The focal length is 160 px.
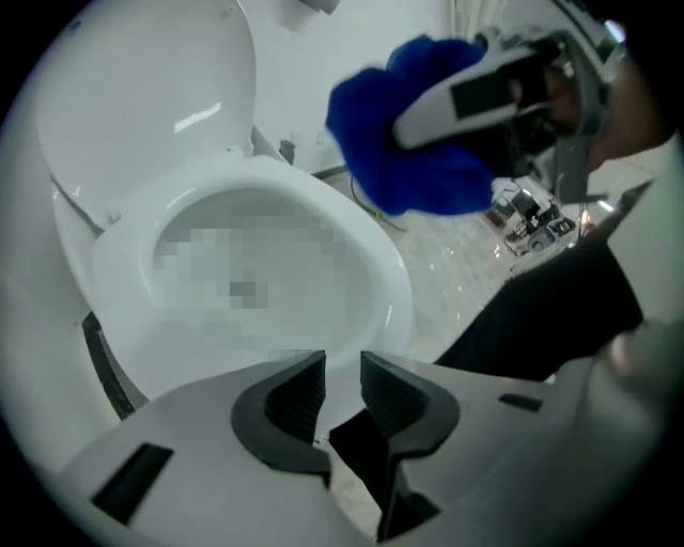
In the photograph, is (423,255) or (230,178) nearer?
(230,178)

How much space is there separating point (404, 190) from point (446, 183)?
0.03 m

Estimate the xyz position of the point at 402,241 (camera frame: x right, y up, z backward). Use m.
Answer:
(0.433, 0.221, -1.108)

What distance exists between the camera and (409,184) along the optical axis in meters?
0.09

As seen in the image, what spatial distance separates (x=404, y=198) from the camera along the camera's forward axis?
9.8 centimetres

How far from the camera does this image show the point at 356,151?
77 mm

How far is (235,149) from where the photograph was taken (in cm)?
24.2

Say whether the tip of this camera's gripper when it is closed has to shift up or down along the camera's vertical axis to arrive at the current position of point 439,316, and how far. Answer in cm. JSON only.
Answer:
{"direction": "down", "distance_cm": 22.6}

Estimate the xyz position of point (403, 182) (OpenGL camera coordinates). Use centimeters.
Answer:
(3.9, 5.8, -9.1)

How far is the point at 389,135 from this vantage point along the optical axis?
0.247 feet

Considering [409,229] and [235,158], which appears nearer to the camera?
[235,158]

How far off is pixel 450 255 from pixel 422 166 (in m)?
1.50

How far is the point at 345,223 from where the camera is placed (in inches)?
10.18

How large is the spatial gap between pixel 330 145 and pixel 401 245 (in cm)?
89.8

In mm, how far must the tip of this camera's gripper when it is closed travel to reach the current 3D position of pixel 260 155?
390

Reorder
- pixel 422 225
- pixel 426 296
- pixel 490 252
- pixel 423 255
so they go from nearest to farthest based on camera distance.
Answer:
pixel 426 296
pixel 423 255
pixel 422 225
pixel 490 252

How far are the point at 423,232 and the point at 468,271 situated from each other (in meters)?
0.57

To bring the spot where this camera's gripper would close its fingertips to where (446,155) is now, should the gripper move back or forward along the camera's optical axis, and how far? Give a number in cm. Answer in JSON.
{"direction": "back", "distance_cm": 3.7}

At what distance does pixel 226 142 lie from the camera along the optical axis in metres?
0.22

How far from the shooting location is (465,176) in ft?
0.26

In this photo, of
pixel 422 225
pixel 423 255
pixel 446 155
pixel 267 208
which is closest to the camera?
pixel 446 155

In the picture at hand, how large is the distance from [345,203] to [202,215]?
25.8 centimetres

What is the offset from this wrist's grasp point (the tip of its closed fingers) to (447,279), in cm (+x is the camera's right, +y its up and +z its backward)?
(79.1, 0.3, -99.0)

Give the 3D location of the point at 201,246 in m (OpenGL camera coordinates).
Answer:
(-0.268, 0.051, -0.249)

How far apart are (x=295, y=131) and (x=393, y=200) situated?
95.3 cm

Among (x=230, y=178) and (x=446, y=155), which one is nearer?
(x=446, y=155)

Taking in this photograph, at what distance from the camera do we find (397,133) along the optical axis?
0.07m
